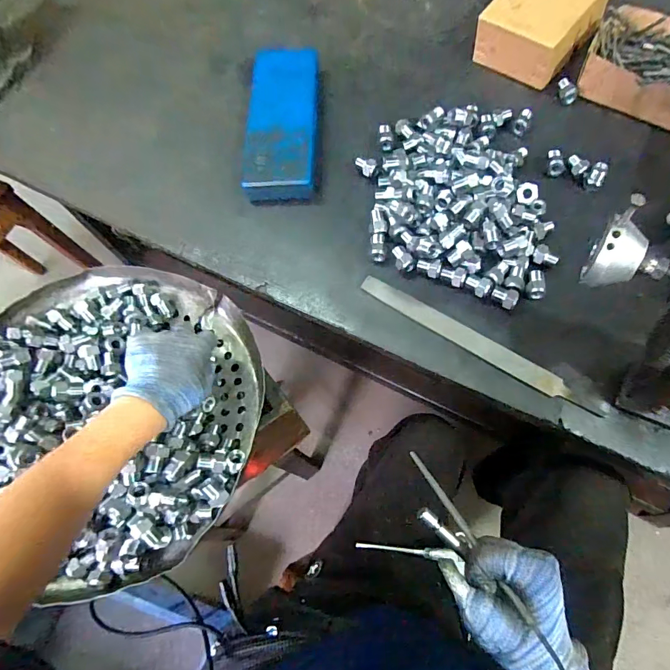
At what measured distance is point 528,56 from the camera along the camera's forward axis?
0.587 metres

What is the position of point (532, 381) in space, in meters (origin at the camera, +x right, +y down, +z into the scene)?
(0.218, 0.052, 0.429)

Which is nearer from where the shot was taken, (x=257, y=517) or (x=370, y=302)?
(x=370, y=302)

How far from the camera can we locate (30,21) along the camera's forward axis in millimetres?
769

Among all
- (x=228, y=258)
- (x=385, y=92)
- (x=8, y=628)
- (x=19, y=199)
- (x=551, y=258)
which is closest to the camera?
(x=8, y=628)

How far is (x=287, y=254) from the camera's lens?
551 mm

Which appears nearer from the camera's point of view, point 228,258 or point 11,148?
point 228,258

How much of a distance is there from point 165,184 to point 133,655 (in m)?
0.928

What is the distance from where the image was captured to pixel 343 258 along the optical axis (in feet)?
1.747

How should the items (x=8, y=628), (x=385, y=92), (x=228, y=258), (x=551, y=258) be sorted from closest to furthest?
(x=8, y=628), (x=551, y=258), (x=228, y=258), (x=385, y=92)

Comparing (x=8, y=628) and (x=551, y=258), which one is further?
(x=551, y=258)

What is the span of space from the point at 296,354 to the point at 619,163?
0.777 meters

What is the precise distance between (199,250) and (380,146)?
277 mm

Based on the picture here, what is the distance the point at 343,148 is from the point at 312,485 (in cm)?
72.9

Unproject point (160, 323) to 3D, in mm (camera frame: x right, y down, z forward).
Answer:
(-220, -9, 572)

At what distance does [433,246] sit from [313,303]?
157 millimetres

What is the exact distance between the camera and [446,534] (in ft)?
0.943

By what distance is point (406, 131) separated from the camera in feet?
1.917

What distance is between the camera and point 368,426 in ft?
3.423

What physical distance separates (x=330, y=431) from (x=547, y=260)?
2.326 ft

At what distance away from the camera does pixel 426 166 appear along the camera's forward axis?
55.1cm

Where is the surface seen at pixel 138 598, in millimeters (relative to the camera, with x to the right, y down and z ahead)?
(-375, 514, 800)

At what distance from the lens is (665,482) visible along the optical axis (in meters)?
0.380
